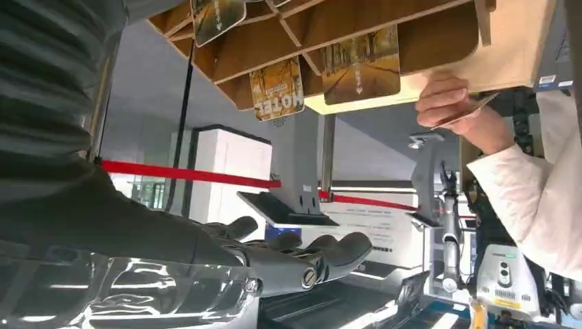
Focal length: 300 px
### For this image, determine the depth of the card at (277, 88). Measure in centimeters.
22.9 cm

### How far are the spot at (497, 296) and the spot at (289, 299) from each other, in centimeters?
399.4 cm

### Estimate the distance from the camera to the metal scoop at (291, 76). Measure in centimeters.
This image doesn't seem to have a metal scoop in it.

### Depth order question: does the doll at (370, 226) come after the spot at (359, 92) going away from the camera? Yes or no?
I can't spot any doll.

